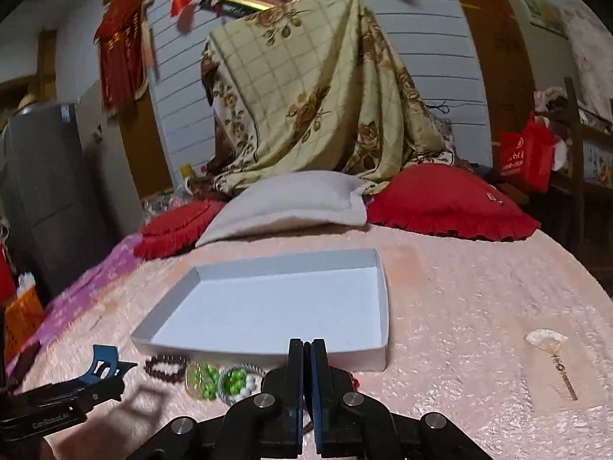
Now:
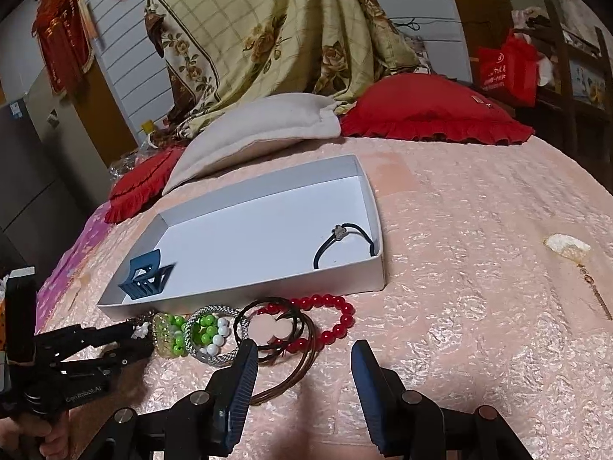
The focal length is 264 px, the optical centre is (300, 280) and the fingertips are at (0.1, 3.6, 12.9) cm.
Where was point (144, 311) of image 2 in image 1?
[175, 355]
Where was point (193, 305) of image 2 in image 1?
[223, 360]
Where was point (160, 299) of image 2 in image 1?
[197, 349]
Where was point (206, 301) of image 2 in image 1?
[236, 359]
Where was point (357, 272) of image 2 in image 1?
[365, 355]
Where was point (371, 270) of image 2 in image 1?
[376, 354]
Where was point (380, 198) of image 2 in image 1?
[392, 290]
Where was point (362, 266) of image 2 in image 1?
[369, 351]
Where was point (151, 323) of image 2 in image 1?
[183, 367]
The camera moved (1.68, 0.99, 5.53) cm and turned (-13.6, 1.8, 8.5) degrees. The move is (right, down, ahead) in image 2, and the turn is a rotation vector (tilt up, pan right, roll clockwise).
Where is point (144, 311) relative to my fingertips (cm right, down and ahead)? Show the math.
In image 1: (175, 355)
Lens distortion: too large to triangulate
Depth ≈ 24.5 cm
Right of the camera ≈ -16.6 cm
Down from the camera ≈ 3.3 cm
Offset = (right, down, depth) − fingertips = (-16.6, 3.3, 24.5) − (0.1, 3.6, 12.9) = (-16.7, -0.3, 11.6) cm
Between the fingers? no
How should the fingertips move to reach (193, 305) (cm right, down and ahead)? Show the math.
In image 1: (223, 360)
Lens distortion: too large to triangulate
Depth ≈ 22.8 cm
Right of the camera ≈ -9.8 cm
Down from the camera ≈ 2.3 cm
Offset = (right, down, depth) − fingertips = (-9.8, 2.3, 22.8) − (0.1, 3.6, 12.9) = (-9.9, -1.3, 9.9) cm
Between the fingers? no
